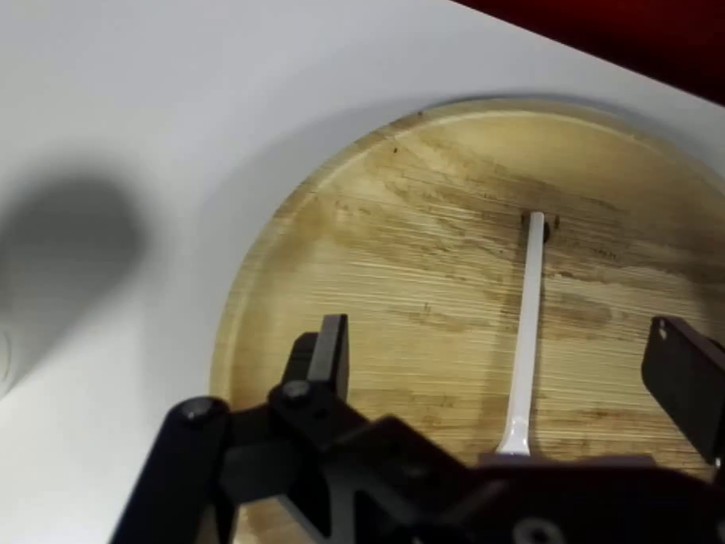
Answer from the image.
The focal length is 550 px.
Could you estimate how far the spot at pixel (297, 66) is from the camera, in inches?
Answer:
11.1 inches.
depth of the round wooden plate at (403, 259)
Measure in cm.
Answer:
25.9 centimeters.
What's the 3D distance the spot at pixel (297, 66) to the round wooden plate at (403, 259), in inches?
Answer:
4.6 inches.
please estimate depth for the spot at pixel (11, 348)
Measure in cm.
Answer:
26.5 centimeters.
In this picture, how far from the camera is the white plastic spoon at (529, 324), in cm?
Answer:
25.2 centimeters.
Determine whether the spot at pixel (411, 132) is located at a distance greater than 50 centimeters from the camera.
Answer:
No.
